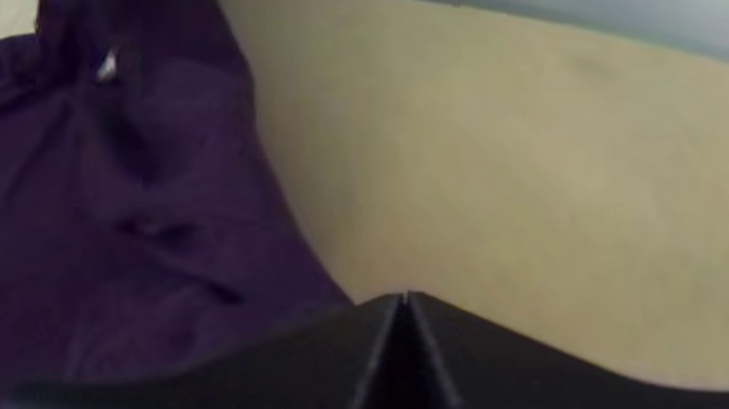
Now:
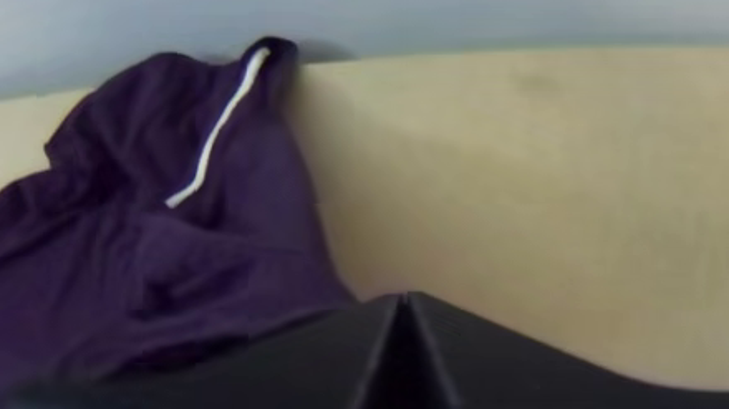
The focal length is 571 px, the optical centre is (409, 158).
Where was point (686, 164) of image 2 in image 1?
[721, 188]
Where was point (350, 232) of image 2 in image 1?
[368, 183]
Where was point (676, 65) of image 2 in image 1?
[726, 84]
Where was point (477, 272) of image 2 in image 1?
[498, 254]
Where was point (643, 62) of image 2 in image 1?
[695, 72]
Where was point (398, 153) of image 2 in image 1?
[433, 107]
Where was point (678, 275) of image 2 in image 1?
[696, 300]
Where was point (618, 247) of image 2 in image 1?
[644, 258]
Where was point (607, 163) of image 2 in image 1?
[645, 167]
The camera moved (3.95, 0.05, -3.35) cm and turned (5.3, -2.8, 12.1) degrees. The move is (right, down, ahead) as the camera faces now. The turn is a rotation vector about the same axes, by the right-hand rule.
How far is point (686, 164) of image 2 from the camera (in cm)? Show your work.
Match in image 1: (721, 188)
Lens distortion: too large to triangulate
Depth by eye ~ 38.9 cm
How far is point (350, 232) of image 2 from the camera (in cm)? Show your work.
Match in image 1: (368, 183)
Lens distortion: small
Corrected for the turn = (368, 183) rotated by (-5.3, 2.8, -12.1) degrees = (407, 241)
Disparity in x = 407 - 350 = 57 px
Pixels from centre = 407 - 409 = -2 px
Depth = (focal length * move right - pixels from centre * move ahead) / disparity = (571 * 3.95 - (-2) * (-3.35)) / 57 = (2255.45 - 6.7) / 57 = 2248.75 / 57 = 39.5 cm
